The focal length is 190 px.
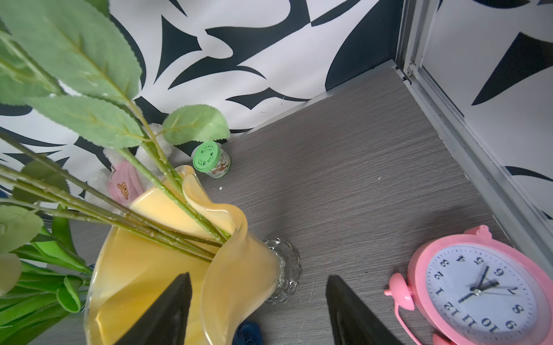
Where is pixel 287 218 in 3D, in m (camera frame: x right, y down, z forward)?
(0.039, 0.074, 0.344)

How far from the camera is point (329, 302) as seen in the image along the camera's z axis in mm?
88

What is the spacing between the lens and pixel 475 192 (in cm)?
24.7

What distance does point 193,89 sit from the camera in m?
0.376

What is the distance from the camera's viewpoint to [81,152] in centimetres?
47.5

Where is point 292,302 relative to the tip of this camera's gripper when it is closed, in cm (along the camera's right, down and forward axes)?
(3.9, 13.0, 19.7)

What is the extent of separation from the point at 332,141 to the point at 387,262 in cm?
20.2

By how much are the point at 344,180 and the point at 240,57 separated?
0.267 metres

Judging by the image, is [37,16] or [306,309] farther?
[306,309]

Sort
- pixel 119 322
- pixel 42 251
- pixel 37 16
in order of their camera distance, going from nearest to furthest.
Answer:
pixel 37 16
pixel 119 322
pixel 42 251

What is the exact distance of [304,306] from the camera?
282 mm

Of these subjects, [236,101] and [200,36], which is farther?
[236,101]

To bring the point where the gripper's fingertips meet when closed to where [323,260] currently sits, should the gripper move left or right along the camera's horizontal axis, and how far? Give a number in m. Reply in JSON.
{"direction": "right", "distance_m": 0.086}

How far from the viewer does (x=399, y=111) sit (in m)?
0.329

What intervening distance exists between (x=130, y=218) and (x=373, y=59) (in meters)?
0.460

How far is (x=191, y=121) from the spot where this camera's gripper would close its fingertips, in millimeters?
111

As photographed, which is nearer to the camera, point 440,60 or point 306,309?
point 306,309

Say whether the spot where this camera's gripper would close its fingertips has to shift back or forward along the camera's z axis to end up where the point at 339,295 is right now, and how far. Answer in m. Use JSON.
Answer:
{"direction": "back", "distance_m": 0.019}

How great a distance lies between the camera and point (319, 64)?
1.205ft

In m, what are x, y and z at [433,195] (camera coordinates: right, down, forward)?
(0.229, 0.027, 0.264)

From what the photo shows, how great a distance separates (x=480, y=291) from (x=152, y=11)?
497mm

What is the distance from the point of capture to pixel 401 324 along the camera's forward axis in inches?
9.02

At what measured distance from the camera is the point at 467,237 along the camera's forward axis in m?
0.205

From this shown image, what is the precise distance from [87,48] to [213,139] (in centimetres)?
8.0

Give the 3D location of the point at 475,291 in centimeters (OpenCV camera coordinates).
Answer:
(21.1, 11.0, 19.4)

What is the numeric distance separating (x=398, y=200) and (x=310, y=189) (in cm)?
13.2

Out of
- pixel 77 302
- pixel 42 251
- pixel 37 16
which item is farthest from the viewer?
pixel 42 251
